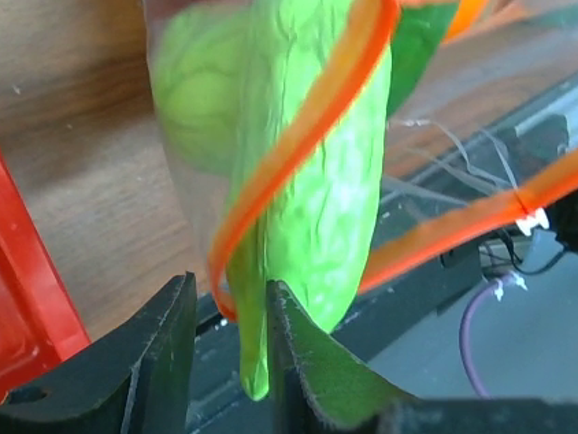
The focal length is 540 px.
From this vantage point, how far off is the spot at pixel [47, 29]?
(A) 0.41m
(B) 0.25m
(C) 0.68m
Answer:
B
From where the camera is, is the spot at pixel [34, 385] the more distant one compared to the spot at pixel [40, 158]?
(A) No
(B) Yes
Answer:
A
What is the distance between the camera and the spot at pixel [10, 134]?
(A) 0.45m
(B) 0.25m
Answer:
B
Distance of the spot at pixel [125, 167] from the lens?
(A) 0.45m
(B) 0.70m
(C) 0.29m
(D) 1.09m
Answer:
C
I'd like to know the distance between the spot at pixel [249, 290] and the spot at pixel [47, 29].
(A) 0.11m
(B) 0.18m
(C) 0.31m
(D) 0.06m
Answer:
B
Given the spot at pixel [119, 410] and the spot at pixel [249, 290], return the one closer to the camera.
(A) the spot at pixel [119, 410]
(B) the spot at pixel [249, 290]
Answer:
A
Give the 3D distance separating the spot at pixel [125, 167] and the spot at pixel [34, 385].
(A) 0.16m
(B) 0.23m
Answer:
B
